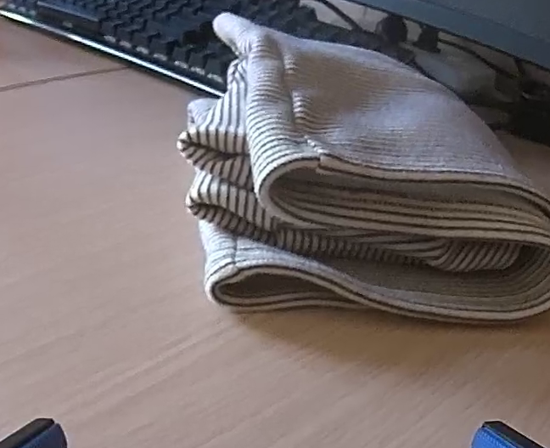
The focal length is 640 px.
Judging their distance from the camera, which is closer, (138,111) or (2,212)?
(2,212)

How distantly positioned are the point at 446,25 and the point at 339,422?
0.30 meters

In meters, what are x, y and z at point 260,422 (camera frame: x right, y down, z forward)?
(-0.005, 0.067, 0.207)

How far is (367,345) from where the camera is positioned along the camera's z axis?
249 mm

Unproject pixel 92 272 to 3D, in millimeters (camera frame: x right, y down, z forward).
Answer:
(-79, 20, 264)

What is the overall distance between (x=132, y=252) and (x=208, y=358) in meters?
0.07

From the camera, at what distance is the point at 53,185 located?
32.2 centimetres

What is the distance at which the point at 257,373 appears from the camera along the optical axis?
0.23 metres

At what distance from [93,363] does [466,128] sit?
215 millimetres

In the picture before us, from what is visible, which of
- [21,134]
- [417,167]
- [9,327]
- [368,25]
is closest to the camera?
[9,327]

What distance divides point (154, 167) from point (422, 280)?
16.4 cm

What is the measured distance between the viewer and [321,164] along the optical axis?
25.7 centimetres

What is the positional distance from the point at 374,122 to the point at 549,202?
0.308 feet

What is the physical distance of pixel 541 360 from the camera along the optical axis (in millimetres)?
251

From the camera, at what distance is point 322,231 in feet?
0.92

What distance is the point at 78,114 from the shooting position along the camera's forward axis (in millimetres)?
408

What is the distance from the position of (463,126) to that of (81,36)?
0.38 metres

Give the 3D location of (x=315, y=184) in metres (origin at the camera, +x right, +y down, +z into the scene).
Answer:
(0.017, -0.017, 0.270)

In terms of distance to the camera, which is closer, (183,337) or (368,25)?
(183,337)

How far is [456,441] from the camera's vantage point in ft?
0.68

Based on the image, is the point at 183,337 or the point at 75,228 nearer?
the point at 183,337

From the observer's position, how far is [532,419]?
220mm

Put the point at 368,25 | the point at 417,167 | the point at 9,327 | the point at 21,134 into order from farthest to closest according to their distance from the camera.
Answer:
the point at 368,25 → the point at 21,134 → the point at 417,167 → the point at 9,327
